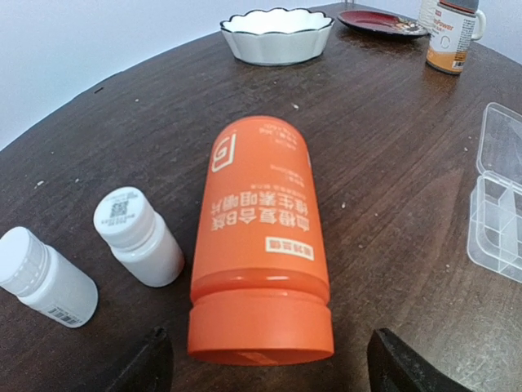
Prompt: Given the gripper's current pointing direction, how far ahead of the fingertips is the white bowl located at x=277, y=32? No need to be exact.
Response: Roughly 0.23 m.

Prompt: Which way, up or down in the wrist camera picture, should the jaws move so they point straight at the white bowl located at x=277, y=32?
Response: Up.

